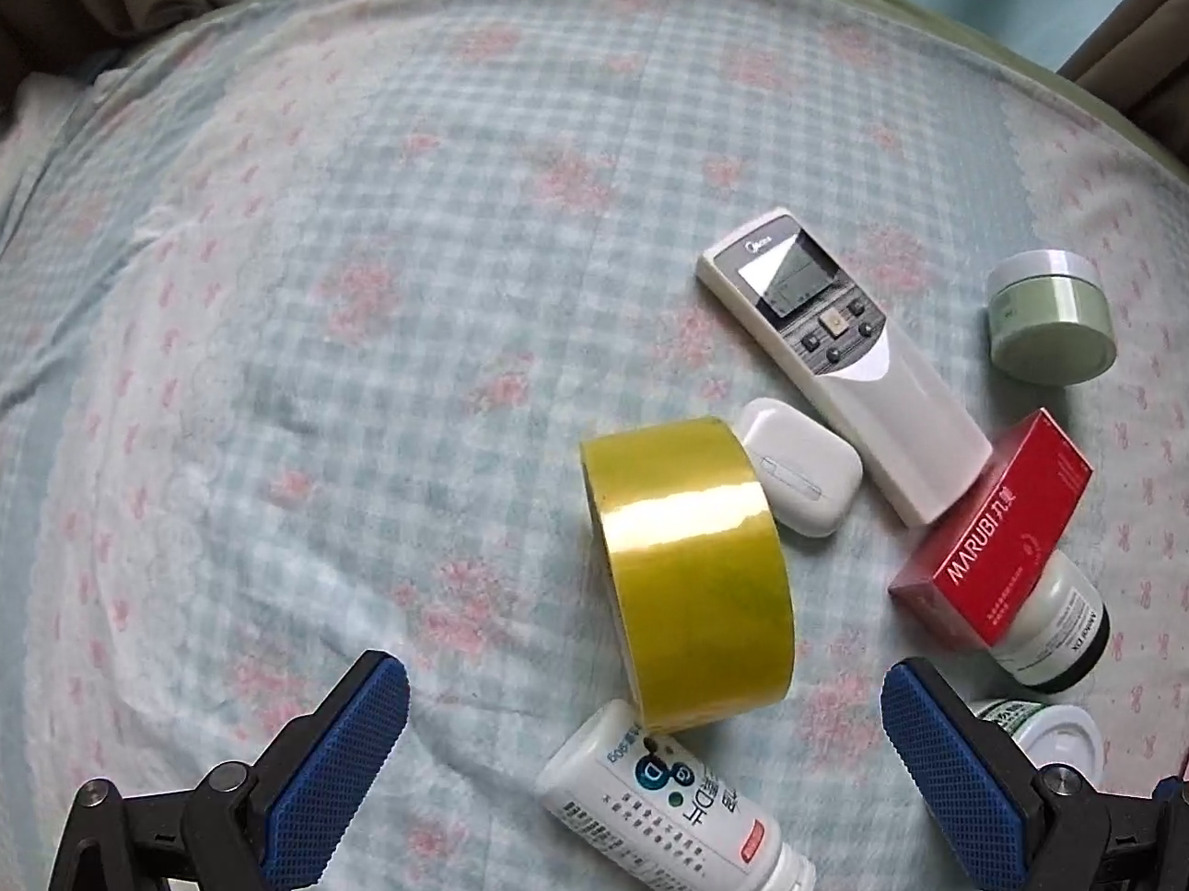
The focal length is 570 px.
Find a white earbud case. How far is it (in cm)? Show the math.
Pixel: (799, 468)
Endpoints: (733, 426), (850, 508)
Size in pixels = √((850 - 733)² + (508 - 426)²) = 143 px
True size ≈ 5.7 cm
Distance = focal length · true size / size in pixels = 570 · 5.7 / 143 = 22.7 cm
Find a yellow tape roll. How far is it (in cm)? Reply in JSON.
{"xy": [688, 571], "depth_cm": 13.5}
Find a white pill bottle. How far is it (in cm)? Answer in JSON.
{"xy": [675, 817], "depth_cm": 16.2}
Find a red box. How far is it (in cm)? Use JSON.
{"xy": [993, 534], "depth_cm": 19.5}
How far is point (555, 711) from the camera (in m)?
0.208
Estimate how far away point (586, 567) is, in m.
0.219
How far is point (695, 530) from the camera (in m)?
0.138
